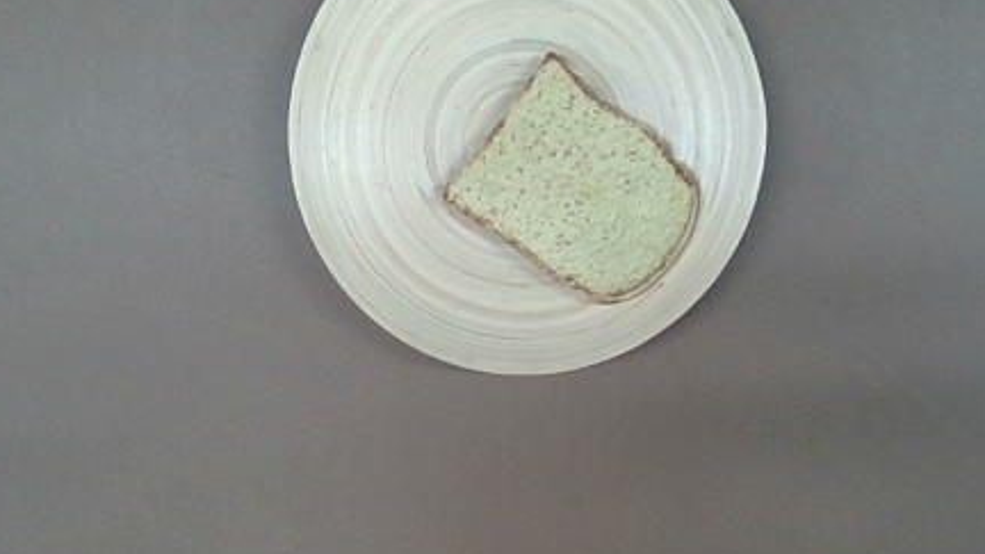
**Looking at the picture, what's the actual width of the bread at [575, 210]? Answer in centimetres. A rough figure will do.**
approximately 14 cm

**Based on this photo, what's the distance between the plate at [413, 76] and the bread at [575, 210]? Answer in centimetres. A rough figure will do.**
approximately 14 cm

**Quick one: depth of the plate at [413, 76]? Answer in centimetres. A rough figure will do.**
approximately 58 cm

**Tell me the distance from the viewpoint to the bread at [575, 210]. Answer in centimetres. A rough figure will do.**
approximately 57 cm

